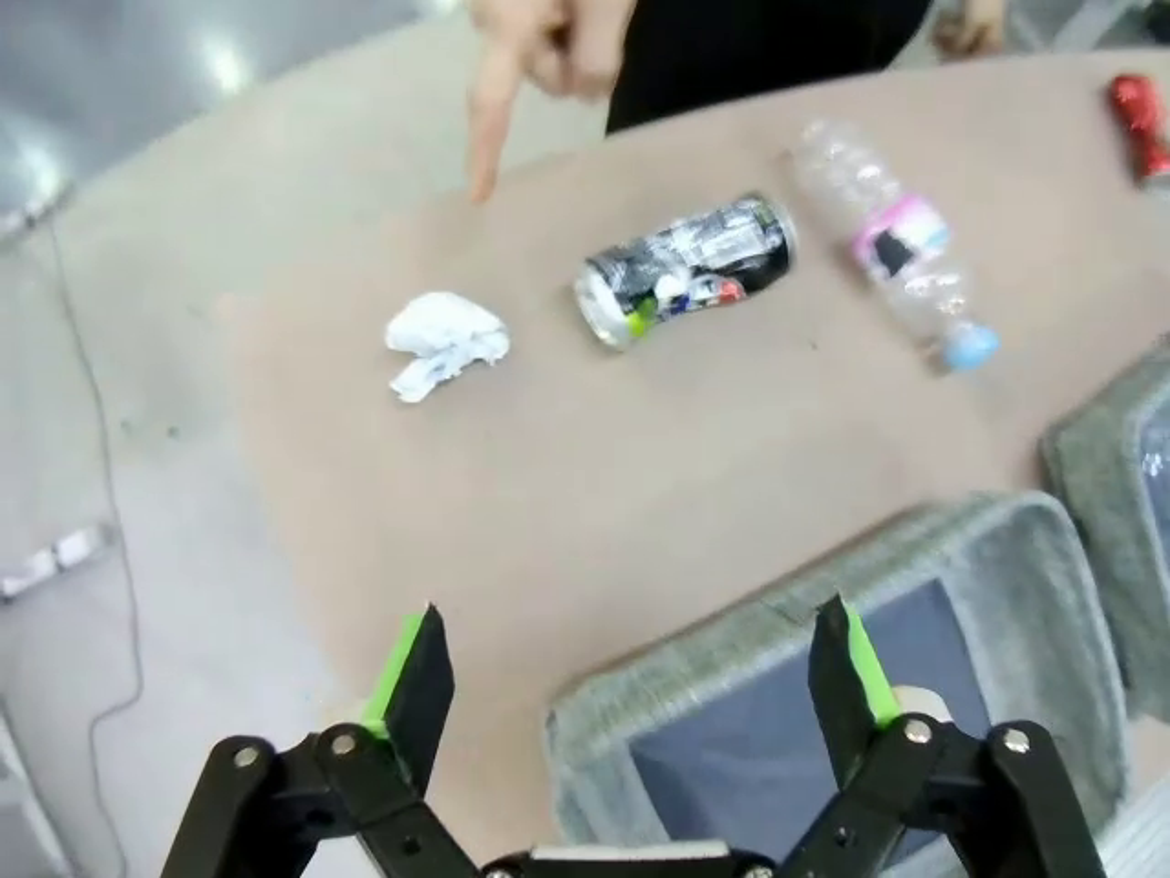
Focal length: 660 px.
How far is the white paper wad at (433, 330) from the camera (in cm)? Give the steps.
Physical size ~ 4.7 cm
Edges: (416, 297), (457, 375)
Size in the image = sqrt((457 - 416)**2 + (375 - 297)**2) = 88 px
Depth = focal length * physical size / size in the image = 660 * 4.7 / 88 = 35.2 cm
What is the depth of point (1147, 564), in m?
0.28
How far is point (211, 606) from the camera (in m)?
1.14
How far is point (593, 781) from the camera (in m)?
0.31
